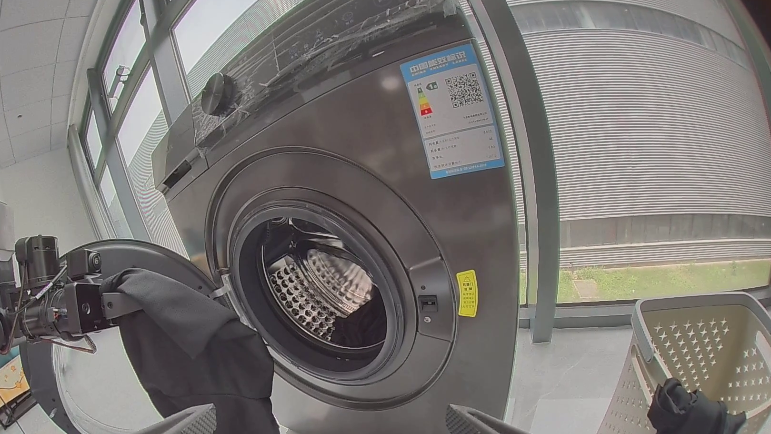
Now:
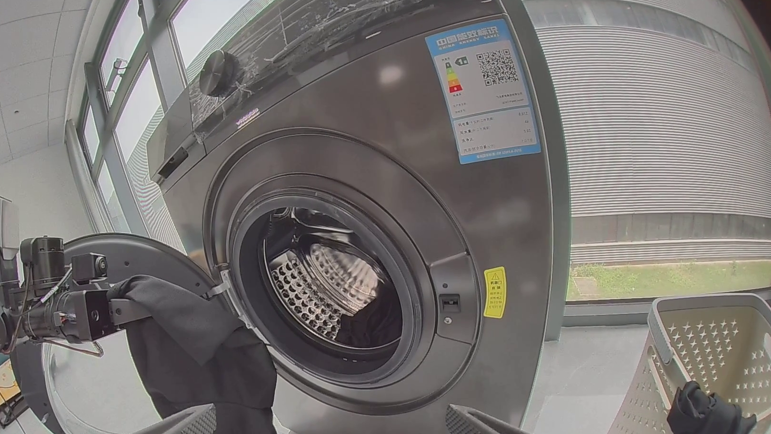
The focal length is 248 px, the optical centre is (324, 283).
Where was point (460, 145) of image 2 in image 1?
[430, 162]
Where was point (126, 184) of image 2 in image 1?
[128, 188]
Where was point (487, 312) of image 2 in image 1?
[461, 312]
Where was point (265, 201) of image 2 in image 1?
[262, 211]
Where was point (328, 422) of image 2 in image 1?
[324, 421]
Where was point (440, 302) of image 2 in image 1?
[420, 303]
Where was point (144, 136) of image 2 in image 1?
[145, 140]
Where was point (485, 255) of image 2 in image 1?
[457, 259]
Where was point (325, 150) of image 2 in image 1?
[314, 166]
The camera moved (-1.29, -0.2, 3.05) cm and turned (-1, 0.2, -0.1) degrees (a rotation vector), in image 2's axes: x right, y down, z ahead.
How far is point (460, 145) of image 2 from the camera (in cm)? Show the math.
Same point in image 1: (430, 162)
Lens distortion: too large to triangulate
Depth: about 16.7 cm
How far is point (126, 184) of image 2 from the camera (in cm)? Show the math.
Same point in image 1: (128, 188)
Lens distortion: too large to triangulate
Depth: about 195.8 cm
